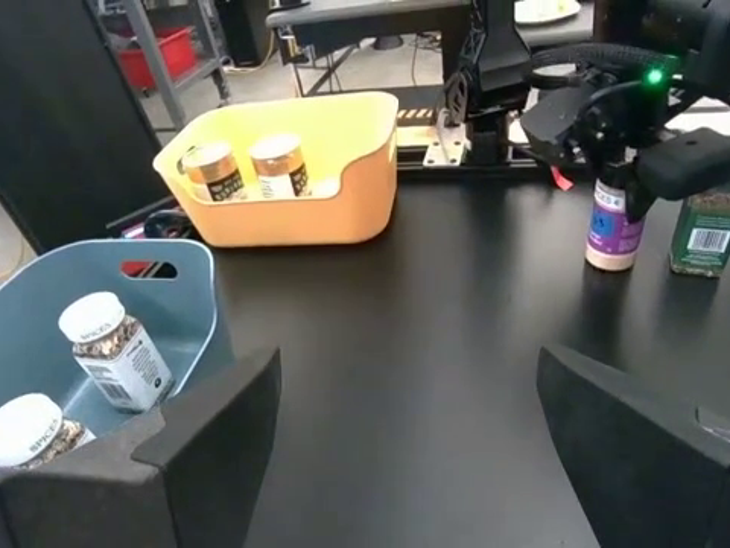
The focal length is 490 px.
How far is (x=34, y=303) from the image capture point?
0.432 meters

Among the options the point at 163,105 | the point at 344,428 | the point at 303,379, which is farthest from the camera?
the point at 163,105

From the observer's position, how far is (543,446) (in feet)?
1.163

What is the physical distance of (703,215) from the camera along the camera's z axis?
42.0 cm

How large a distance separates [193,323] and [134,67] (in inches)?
119.71

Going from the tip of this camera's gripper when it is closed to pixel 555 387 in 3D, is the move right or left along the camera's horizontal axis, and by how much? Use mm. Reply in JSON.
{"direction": "right", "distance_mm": 28}

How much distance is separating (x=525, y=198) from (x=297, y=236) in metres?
0.281

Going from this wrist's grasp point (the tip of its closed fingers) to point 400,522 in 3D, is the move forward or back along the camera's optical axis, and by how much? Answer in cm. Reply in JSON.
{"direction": "forward", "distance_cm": 22.0}

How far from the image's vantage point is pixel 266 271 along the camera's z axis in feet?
1.877

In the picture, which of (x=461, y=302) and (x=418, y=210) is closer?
(x=461, y=302)

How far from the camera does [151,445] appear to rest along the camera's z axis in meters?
0.062

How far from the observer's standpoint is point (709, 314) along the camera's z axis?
42.3cm

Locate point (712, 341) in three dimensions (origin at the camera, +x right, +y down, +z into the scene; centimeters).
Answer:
(28.7, 5.6, 40.2)

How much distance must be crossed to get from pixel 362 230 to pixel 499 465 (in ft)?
0.990

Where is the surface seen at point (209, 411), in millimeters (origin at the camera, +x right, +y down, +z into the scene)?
(-23, 20, 72)

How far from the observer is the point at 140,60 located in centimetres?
295.6

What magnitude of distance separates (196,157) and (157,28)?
323.4 centimetres

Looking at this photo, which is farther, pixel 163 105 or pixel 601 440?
pixel 163 105

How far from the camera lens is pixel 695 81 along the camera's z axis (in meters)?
0.304

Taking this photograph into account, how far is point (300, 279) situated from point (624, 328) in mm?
325

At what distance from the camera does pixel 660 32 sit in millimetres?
309

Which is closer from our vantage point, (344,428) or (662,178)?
(662,178)

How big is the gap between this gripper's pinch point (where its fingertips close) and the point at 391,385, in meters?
0.318

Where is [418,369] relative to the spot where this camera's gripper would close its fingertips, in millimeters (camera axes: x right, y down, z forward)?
(37, 63, 319)

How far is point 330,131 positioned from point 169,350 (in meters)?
0.352

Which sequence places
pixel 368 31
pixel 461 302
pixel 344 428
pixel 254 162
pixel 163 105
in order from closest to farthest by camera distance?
pixel 344 428 → pixel 461 302 → pixel 254 162 → pixel 368 31 → pixel 163 105

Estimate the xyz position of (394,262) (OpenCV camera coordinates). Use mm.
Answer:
(33, -12, 548)
